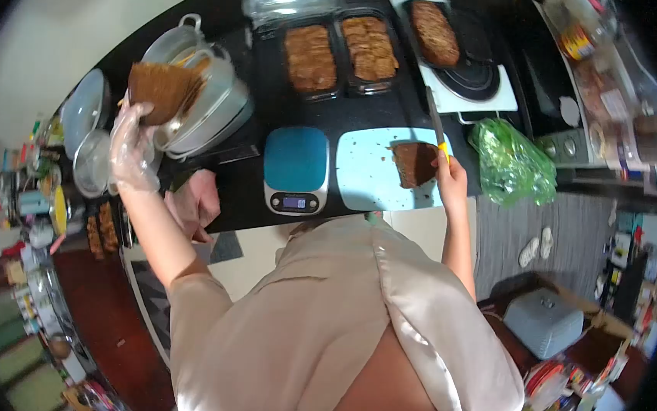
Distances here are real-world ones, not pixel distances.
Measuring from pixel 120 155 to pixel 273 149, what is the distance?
349mm

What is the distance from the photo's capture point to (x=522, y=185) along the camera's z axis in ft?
1.411

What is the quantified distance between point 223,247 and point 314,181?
1.142 metres

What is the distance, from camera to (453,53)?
1.333 ft

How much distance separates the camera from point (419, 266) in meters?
0.253

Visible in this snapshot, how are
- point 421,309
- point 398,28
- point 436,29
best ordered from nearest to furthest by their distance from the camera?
point 421,309 < point 436,29 < point 398,28

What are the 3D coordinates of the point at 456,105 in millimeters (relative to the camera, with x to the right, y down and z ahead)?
(305, -237, 465)

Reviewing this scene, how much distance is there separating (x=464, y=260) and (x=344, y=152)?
349mm

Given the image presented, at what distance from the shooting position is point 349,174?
0.545m

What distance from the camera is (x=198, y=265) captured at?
4.408ft

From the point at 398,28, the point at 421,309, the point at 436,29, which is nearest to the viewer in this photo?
the point at 421,309

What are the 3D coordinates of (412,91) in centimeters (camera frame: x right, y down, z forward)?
(21.1, -28.4, 51.5)

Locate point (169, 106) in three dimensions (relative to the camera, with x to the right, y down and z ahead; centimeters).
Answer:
(-23.9, -15.3, 27.8)

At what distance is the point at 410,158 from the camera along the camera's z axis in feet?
1.578

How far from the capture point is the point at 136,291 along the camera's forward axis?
4.992 ft

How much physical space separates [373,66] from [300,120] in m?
0.216

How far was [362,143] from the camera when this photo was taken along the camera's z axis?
0.539 meters

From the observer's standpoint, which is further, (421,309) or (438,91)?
(438,91)

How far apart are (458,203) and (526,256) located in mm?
1594

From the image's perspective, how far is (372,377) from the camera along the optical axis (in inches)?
6.12

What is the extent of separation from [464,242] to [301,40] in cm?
54.2

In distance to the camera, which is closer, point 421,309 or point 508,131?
point 421,309

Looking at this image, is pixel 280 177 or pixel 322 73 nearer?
pixel 322 73
